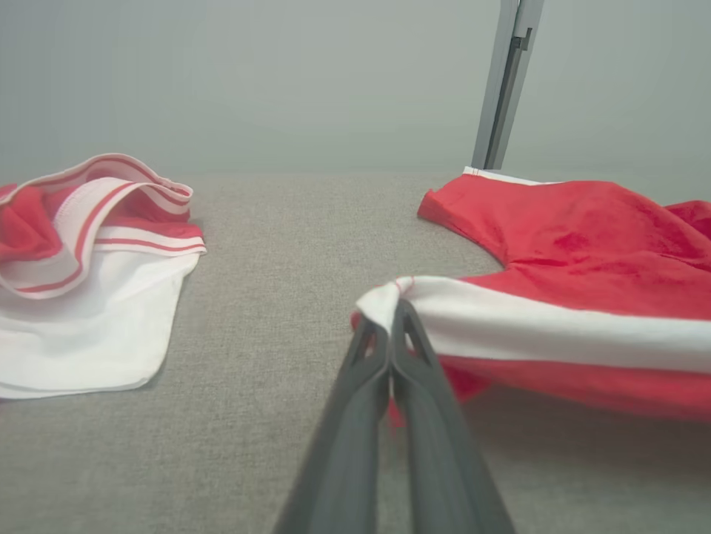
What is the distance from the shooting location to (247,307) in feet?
0.738

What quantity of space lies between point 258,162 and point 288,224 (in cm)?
42.9

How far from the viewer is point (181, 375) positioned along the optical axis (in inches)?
7.43

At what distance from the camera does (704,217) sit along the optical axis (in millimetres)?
241

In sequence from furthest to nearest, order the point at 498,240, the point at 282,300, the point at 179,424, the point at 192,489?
1. the point at 498,240
2. the point at 282,300
3. the point at 179,424
4. the point at 192,489

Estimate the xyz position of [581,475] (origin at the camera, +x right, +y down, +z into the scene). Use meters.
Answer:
(0.098, 0.091, 0.143)

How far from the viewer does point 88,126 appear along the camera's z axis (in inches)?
25.08

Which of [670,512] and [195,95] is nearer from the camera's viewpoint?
[670,512]

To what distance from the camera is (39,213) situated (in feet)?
0.639

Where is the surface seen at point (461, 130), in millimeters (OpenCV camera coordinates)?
(199, -256, 674)

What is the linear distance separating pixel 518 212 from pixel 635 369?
7.52 inches

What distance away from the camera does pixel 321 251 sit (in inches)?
10.65

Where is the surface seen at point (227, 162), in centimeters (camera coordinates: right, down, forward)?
(-22.7, -18.5, 68.6)

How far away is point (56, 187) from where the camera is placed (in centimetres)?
22.2

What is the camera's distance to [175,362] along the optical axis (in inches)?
7.70

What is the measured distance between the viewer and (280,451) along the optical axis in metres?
0.157

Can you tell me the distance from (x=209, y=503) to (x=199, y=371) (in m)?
0.065

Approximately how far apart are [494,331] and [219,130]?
0.656m

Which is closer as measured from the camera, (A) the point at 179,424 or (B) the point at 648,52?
(A) the point at 179,424

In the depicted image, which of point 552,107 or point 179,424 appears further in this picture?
point 552,107

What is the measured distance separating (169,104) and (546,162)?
0.700m

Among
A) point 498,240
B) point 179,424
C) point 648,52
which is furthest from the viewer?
point 648,52

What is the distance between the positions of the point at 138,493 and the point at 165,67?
2.067ft
